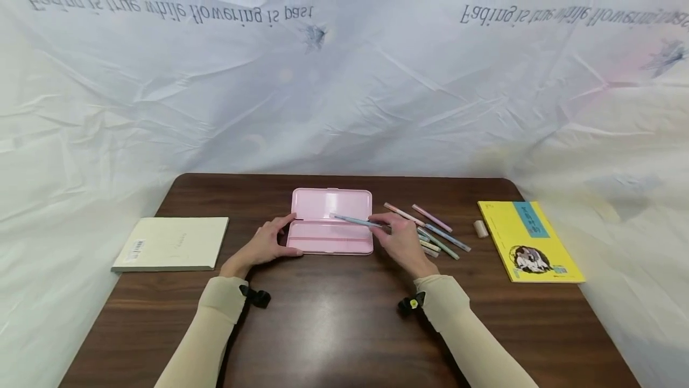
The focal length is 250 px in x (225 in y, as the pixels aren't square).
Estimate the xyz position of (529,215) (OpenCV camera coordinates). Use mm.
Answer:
(495, 68, 665)

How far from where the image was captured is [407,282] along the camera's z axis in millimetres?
545

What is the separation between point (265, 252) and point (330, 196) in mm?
210

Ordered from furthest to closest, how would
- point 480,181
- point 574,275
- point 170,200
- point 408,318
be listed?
1. point 480,181
2. point 170,200
3. point 574,275
4. point 408,318

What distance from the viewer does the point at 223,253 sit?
22.53 inches

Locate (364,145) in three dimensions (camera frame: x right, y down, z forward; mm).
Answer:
(54, -131, 635)

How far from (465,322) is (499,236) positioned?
0.314 meters

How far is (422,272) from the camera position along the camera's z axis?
448mm

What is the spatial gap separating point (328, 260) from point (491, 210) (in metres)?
0.455

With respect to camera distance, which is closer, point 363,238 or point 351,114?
point 351,114

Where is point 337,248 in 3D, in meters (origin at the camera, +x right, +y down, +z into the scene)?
(-0.013, 0.143, 0.575)

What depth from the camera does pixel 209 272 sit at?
0.540 m

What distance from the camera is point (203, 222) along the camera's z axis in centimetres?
61.1

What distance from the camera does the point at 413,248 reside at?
46.4cm

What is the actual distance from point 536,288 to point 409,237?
0.337 metres

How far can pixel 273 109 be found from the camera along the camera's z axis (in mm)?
543

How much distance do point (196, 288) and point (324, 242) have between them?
281 millimetres

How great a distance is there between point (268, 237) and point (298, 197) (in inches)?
5.42

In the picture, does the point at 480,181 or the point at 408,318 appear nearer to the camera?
the point at 408,318

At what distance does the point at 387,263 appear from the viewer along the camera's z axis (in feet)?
1.881

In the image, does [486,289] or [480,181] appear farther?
[480,181]

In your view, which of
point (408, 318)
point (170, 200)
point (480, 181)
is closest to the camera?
point (408, 318)

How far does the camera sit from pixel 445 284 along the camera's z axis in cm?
42.5
